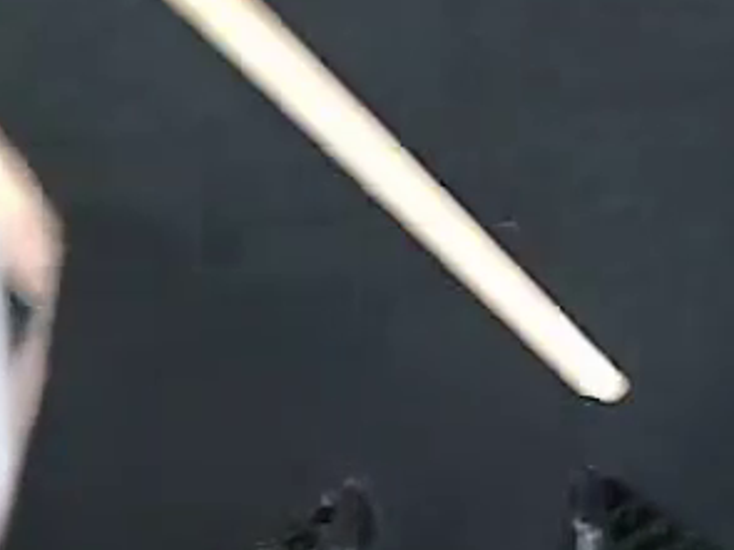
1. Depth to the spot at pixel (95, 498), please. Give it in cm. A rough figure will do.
~18 cm.
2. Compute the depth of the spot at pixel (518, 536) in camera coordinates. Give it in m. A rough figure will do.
~0.19 m.
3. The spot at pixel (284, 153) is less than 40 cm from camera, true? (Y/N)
Y.
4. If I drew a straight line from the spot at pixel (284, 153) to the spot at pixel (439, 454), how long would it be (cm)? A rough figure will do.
~6 cm.
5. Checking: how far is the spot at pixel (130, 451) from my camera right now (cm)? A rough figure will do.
~18 cm.
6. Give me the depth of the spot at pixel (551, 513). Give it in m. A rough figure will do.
~0.19 m.
